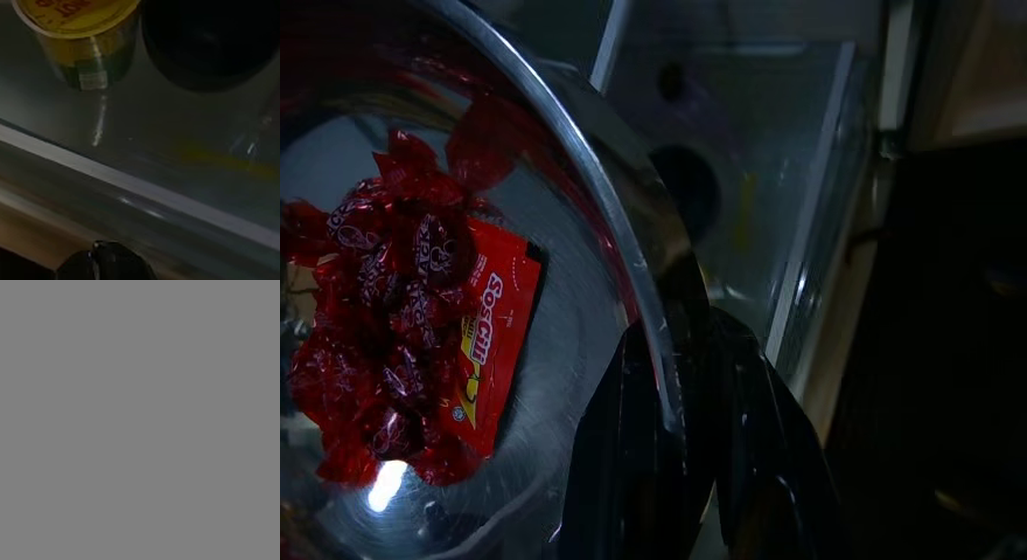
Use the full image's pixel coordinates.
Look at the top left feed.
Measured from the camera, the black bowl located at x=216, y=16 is 0.40 metres away.
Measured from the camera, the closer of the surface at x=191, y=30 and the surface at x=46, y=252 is the surface at x=191, y=30.
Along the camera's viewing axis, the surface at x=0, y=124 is 0.40 metres out.
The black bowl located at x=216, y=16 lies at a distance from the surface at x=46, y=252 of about 0.43 metres.
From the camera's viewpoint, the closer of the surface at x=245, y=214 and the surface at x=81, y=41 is the surface at x=81, y=41.
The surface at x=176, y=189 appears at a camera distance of 0.43 metres.
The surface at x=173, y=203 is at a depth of 0.40 metres.
